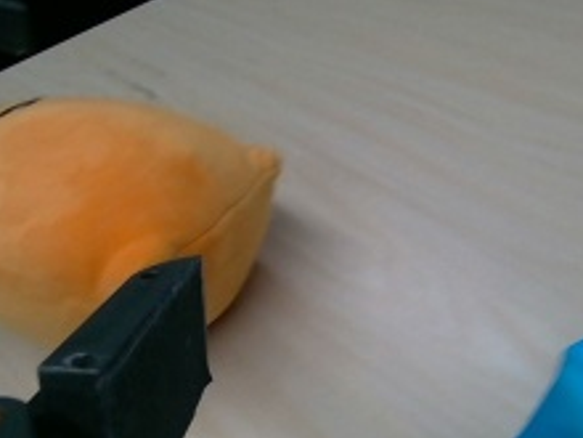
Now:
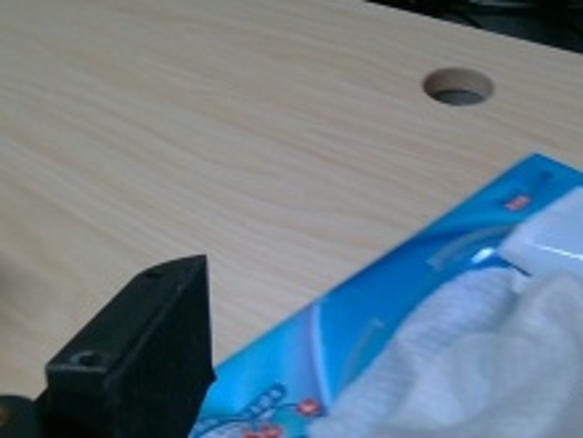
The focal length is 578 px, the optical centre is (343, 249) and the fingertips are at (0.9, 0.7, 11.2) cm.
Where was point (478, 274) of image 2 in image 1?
out of view
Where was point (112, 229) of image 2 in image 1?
[413, 195]
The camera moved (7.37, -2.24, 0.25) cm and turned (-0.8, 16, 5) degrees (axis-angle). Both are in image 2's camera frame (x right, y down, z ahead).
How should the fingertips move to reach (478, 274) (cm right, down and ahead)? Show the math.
In image 1: out of view, so can't triangulate
Depth ≈ 18.9 cm
Right of the camera = (x - centre x) * depth / focal length = (478 - 343) * 18.9 / 578 = 4.4 cm
Down from the camera = (y - centre y) * depth / focal length = (274 - 249) * 18.9 / 578 = 0.8 cm
From the fingertips = (right, down, depth) - fingertips = (4.4, 0.8, 18.9) - (0.9, 0.7, 11.2) = (3.5, 0.1, 7.7) cm
Would the fingertips close on that exact spot? no
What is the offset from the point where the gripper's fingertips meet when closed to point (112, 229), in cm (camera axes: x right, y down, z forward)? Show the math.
In image 1: (413, 195)
Lens distortion: small
Corrected for the turn = (413, 195) rotated by (0.8, -16, -5) degrees = (245, 188)
Disparity in x = 245 - 112 = 133 px
Pixels from centre = 245 - 343 = -98 px
Depth = (focal length * move right - pixels from centre * move ahead) / disparity = (578 * 7.37 - (-98) * 0.25) / 133 = (4259.86 - (-24.5)) / 133 = 4284.36 / 133 = 32.2 cm
Right of the camera = (x - centre x) * depth / focal length = (112 - 343) * 32.2 / 578 = -12.9 cm
Down from the camera = (y - centre y) * depth / focal length = (229 - 249) * 32.2 / 578 = -1.1 cm
From the fingertips = (right, down, depth) - fingertips = (-12.9, -1.1, 32.2) - (0.9, 0.7, 11.2) = (-13.8, -1.8, 21.0) cm
Would the fingertips close on that exact spot? no
